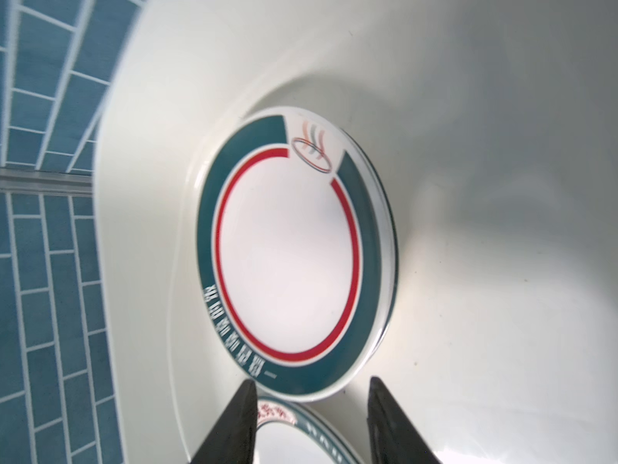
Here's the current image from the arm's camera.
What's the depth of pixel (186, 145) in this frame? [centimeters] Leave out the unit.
23.2
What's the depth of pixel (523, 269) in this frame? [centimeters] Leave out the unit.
11.5
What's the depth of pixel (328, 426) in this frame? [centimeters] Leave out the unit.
16.6
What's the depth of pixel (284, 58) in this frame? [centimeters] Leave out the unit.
17.6
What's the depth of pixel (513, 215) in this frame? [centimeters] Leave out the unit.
11.7
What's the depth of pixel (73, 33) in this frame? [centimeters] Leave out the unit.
25.6
